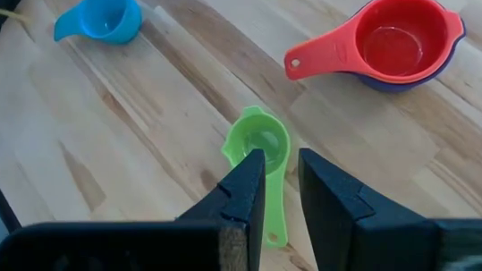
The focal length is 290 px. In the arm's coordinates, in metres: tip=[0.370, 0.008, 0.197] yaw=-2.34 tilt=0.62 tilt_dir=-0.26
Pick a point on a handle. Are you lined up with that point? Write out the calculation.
Handle: at (275, 240)
Going straight down, the gripper lands at: (333, 160)
Gap right in the image ≈ -0.056 m
Gap up in the image ≈ -0.078 m
Image right, in the arm's axes = (cos(yaw), sin(yaw)) = (cos(-2.34), sin(-2.34)) = (-0.696, -0.718)
Image up, in the arm's axes = (-sin(yaw), cos(yaw)) = (0.718, -0.696)
Move = gap right × image right + gap up × image up = -0.056 × (-0.696, -0.718) + (-0.078) × (0.718, -0.696) = (-0.017, 0.094) m
Target = tip + move = (0.370, 0.008) + (-0.017, 0.094) = (0.353, 0.102) m
Distance to move = √((-0.017)² + 0.094²) = 0.096 m
Lined up (within 0.02 m)? 0.096 ≥ 0.02, so no
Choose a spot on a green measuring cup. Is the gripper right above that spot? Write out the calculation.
Green measuring cup: at (257, 131)
Going straight down, the gripper lands at: (333, 160)
Gap right in the image ≈ -0.077 m
Gap up in the image ≈ 0.030 m
Image right, in the arm's axes = (cos(yaw), sin(yaw)) = (cos(-2.34), sin(-2.34)) = (-0.696, -0.718)
Image up, in the arm's axes = (-sin(yaw), cos(yaw)) = (0.718, -0.696)
Move = gap right × image right + gap up × image up = -0.077 × (-0.696, -0.718) + 0.030 × (0.718, -0.696) = (0.075, 0.034) m
Target = tip + move = (0.370, 0.008) + (0.075, 0.034) = (0.445, 0.042) m
Distance to move = √(0.075² + 0.034²) = 0.082 m
Lined up (within 0.02 m)? 0.082 ≥ 0.02, so no
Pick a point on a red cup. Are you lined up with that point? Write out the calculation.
Red cup: at (391, 46)
Going straight down, the gripper lands at: (333, 160)
Gap right in the image ≈ 0.061 m
Gap up in the image ≈ 0.111 m
Image right, in the arm's axes = (cos(yaw), sin(yaw)) = (cos(-2.34), sin(-2.34)) = (-0.696, -0.718)
Image up, in the arm's axes = (-sin(yaw), cos(yaw)) = (0.718, -0.696)
Move = gap right × image right + gap up × image up = 0.061 × (-0.696, -0.718) + 0.111 × (0.718, -0.696) = (0.037, -0.121) m
Target = tip + move = (0.370, 0.008) + (0.037, -0.121) = (0.407, -0.113) m
Distance to move = √(0.037² + (-0.121)²) = 0.127 m
Lined up (within 0.02 m)? 0.127 ≥ 0.02, so no
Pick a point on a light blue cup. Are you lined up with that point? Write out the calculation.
Light blue cup: at (105, 17)
Going straight down, the gripper lands at: (333, 160)
Gap right in the image ≈ -0.288 m
Gap up in the image ≈ 0.189 m
Image right, in the arm's axes = (cos(yaw), sin(yaw)) = (cos(-2.34), sin(-2.34)) = (-0.696, -0.718)
Image up, in the arm's axes = (-sin(yaw), cos(yaw)) = (0.718, -0.696)
Move = gap right × image right + gap up × image up = -0.288 × (-0.696, -0.718) + 0.189 × (0.718, -0.696) = (0.336, 0.075) m
Target = tip + move = (0.370, 0.008) + (0.336, 0.075) = (0.706, 0.083) m
Distance to move = √(0.336² + 0.075²) = 0.344 m
Lined up (within 0.02 m)? 0.344 ≥ 0.02, so no
